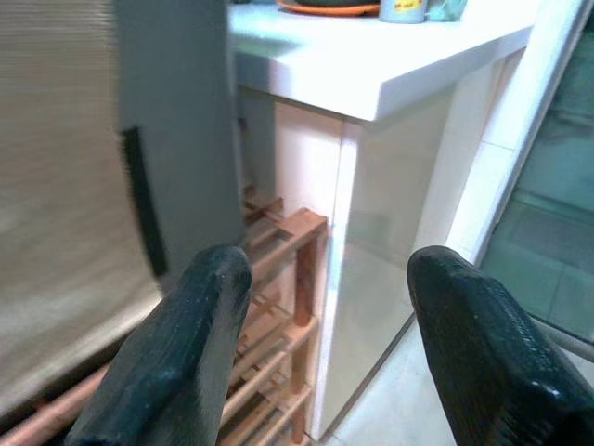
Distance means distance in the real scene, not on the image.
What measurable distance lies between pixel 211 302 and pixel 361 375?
75.4 cm

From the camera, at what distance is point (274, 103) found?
14.91 inches

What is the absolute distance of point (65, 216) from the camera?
7.06 inches

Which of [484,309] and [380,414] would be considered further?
[380,414]

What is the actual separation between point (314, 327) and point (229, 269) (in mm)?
474

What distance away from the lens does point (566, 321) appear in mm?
1016

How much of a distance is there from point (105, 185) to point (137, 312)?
95 millimetres

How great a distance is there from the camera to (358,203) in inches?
16.02

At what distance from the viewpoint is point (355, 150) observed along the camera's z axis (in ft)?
1.17

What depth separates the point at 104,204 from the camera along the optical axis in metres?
0.19

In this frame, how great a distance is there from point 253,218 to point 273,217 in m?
0.02

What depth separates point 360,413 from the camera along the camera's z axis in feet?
2.77

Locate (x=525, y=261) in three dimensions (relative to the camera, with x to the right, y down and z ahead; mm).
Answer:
(618, 100, 1027)

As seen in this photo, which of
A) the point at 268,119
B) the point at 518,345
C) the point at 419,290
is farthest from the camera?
the point at 268,119

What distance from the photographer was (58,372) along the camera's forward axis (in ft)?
0.71

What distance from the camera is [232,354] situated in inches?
3.43

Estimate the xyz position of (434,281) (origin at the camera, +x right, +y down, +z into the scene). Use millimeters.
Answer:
(31, 13, 88)

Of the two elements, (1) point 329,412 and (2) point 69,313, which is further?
(1) point 329,412

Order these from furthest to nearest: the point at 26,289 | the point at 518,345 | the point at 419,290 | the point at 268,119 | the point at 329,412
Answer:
the point at 329,412, the point at 268,119, the point at 26,289, the point at 419,290, the point at 518,345

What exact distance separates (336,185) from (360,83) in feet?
0.39

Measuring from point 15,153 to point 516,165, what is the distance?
32.91 inches

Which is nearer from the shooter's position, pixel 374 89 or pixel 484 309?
pixel 484 309

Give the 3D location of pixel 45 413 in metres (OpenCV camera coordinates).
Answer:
(-0.151, 0.112, 0.224)
